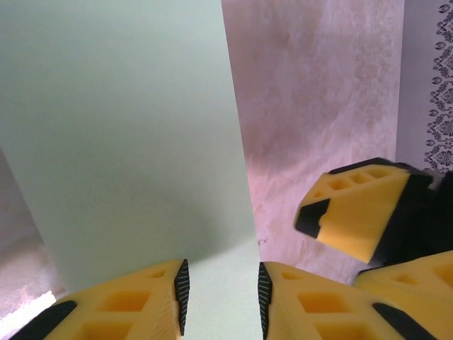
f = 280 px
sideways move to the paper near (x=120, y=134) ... Left: 2.9 cm.
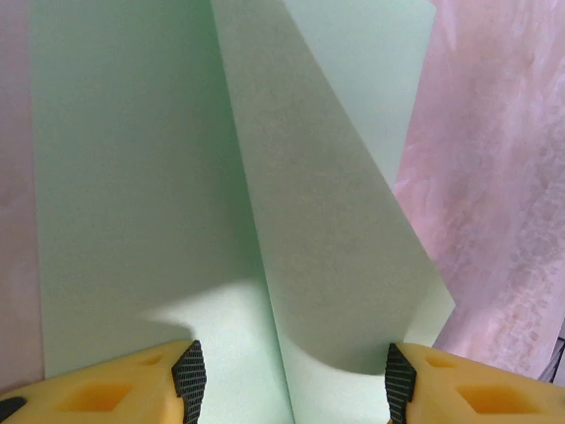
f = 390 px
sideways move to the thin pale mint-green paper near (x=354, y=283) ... Right: 1.3 cm.
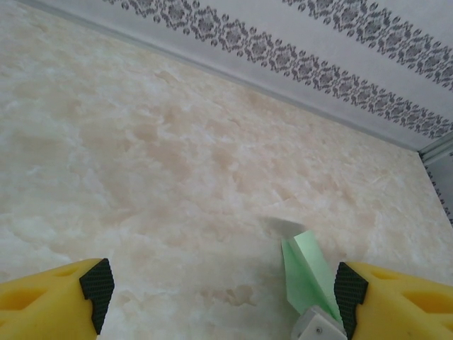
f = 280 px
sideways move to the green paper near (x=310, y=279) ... Right: 12.0 cm.
